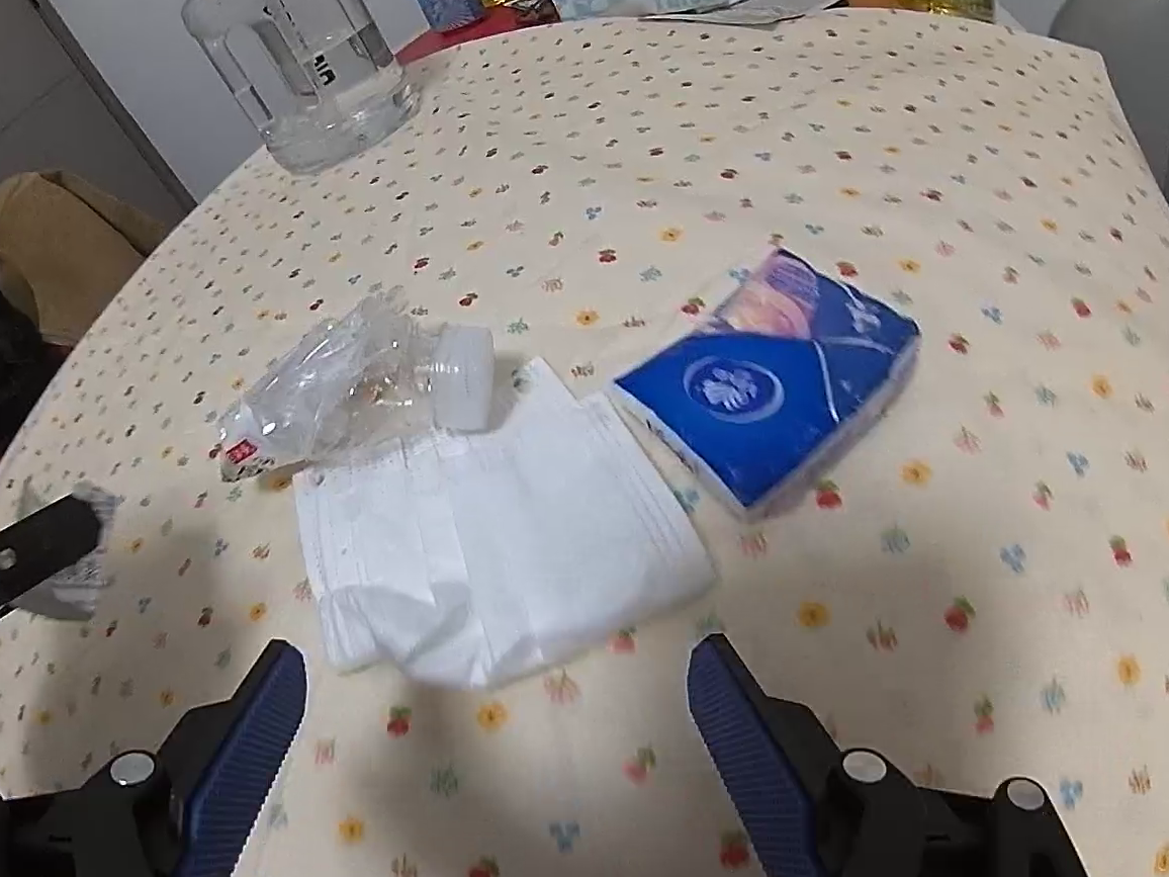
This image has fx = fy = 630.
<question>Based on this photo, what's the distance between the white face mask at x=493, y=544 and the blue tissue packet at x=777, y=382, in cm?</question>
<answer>~8.3 cm.</answer>
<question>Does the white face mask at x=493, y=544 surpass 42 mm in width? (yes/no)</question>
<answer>Yes.</answer>
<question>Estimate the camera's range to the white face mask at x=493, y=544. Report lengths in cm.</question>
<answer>~16.3 cm.</answer>
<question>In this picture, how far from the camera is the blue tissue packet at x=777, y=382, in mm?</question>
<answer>~141 mm.</answer>
